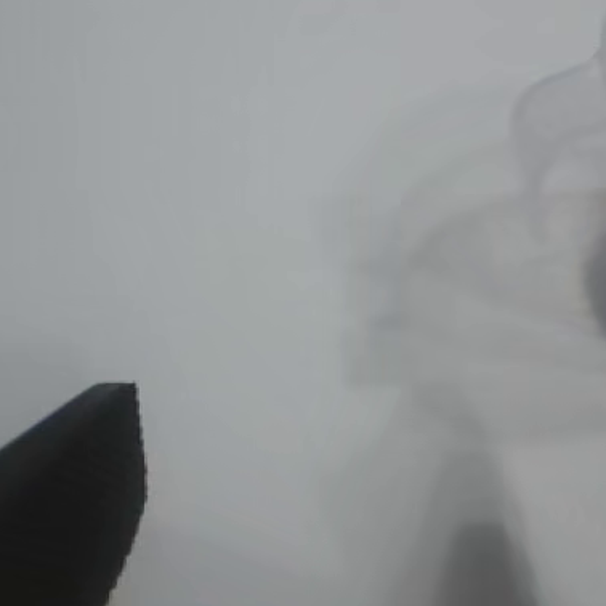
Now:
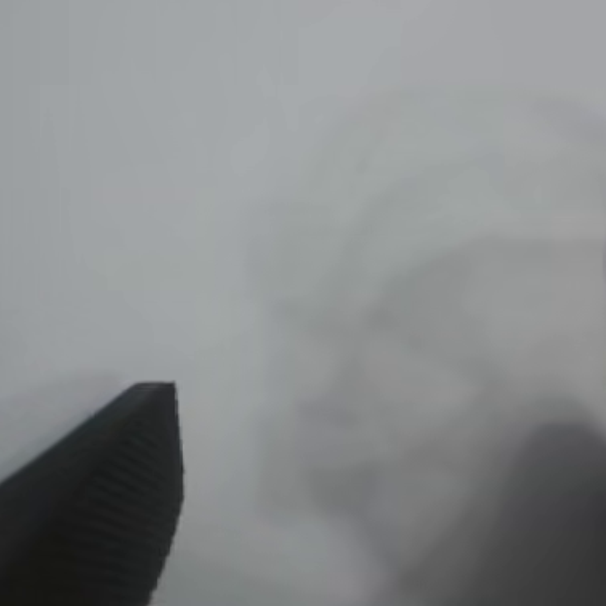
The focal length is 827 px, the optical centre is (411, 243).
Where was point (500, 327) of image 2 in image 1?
[502, 262]
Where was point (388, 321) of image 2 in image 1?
[423, 267]
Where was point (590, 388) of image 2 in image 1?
[565, 296]
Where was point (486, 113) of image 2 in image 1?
[489, 112]
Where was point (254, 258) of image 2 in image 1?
[328, 237]
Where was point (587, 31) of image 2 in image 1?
[565, 38]
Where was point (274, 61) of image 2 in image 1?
[332, 95]
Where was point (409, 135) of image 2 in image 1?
[433, 136]
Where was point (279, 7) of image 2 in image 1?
[333, 54]
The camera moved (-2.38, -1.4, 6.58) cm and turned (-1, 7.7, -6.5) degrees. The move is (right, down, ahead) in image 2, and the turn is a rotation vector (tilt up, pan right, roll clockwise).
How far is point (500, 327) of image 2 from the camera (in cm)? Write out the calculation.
Match in image 1: (502, 262)
Lens distortion: small
Corrected for the turn = (502, 262) rotated by (1, -7.7, 6.5) degrees = (389, 251)
Shift in x = 389 − 500 = -111 px
Pixels from centre = 389 − 411 = -22 px
Depth = (focal length × move right − pixels from centre × move ahead) / shift = (827 × (-2.38) − (-22) × 6.58) / (-111) = (-1968.26 − (-144.76)) / (-111) = -1823.5 / (-111) = 16.4 cm
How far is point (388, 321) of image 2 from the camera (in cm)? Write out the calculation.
Match in image 1: (423, 267)
Lens distortion: small
Corrected for the turn = (423, 267) rotated by (1, -7.7, 6.5) degrees = (310, 248)
Shift in x = 310 − 388 = -78 px
Pixels from centre = 310 − 411 = -101 px
Depth = (focal length × move right − pixels from centre × move ahead) / shift = (827 × (-2.38) − (-101) × 6.58) / (-78) = (-1968.26 − (-664.58)) / (-78) = -1303.68 / (-78) = 16.7 cm
